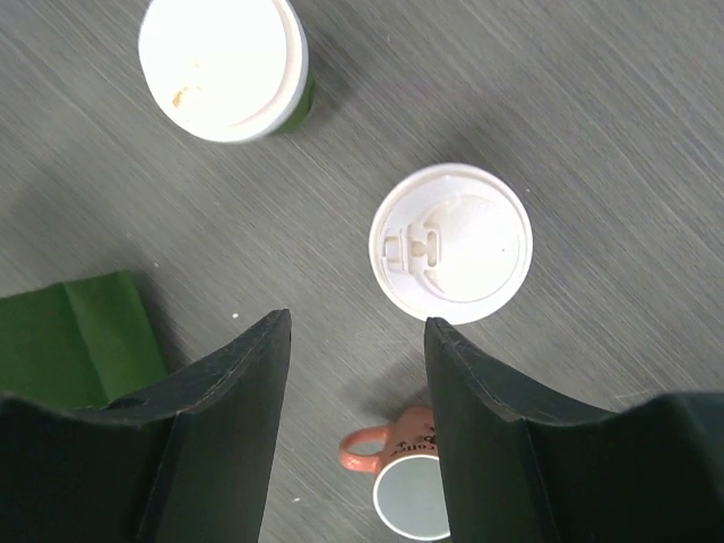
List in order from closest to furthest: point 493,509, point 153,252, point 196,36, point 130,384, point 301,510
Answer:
point 493,509
point 196,36
point 130,384
point 153,252
point 301,510

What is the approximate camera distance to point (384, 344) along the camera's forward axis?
14.77 inches

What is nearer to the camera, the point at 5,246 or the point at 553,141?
the point at 553,141

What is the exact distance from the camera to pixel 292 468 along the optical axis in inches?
16.07

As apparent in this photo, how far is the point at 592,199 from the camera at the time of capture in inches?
13.22

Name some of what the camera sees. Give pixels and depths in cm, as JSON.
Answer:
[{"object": "lidded cup", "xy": [450, 241], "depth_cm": 24.0}]

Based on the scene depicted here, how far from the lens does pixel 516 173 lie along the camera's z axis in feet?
1.107

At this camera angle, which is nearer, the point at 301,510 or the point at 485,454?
the point at 485,454

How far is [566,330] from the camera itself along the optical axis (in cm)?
35.8

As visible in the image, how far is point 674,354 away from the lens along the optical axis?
0.354 metres

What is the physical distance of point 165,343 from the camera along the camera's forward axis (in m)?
0.394

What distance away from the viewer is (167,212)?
0.369m

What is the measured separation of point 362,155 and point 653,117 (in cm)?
21.5

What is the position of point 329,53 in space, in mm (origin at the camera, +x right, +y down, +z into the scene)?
(-26, -164, 333)

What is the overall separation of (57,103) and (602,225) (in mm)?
448

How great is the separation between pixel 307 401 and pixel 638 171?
325 mm

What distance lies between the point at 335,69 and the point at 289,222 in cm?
12.3

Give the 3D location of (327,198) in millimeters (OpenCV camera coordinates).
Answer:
(-29, -58, 355)
